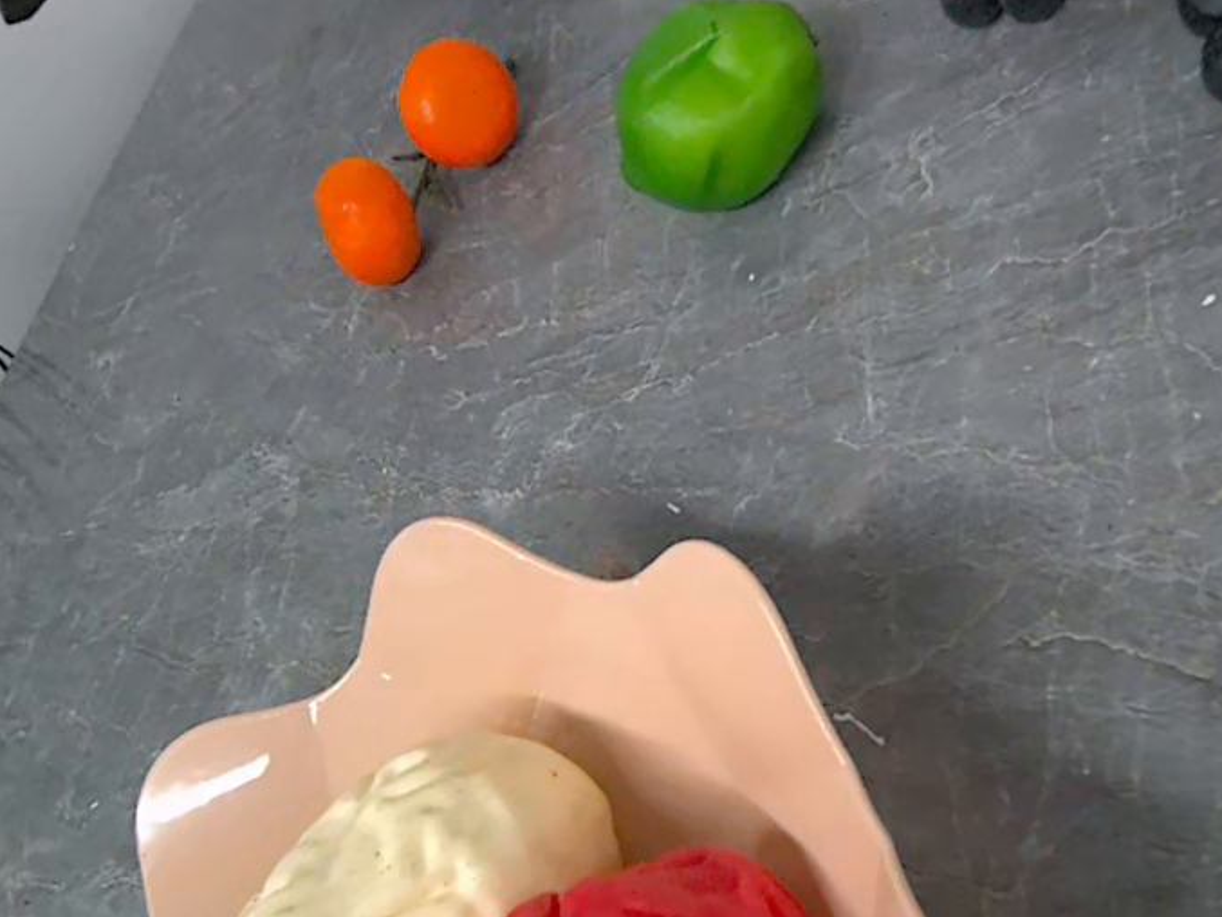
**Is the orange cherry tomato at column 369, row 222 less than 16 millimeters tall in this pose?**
Nope

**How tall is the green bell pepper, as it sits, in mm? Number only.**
46

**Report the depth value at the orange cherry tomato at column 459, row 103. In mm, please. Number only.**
441

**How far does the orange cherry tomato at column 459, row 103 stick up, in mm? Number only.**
37

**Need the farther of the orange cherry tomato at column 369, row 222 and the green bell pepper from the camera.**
orange cherry tomato

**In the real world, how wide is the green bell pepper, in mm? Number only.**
59

